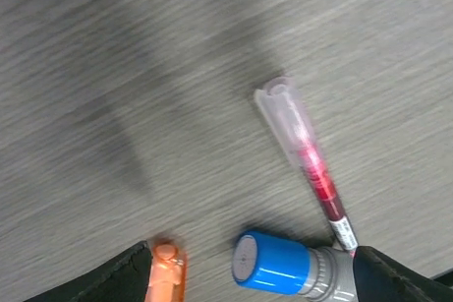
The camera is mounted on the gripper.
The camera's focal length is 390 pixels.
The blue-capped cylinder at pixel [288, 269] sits 43 millimeters from the gripper's fingertips.
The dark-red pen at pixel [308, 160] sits 44 millimeters from the gripper's fingertips.
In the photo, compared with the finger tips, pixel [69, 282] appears lower.
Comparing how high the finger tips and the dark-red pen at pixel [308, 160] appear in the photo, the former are lower.
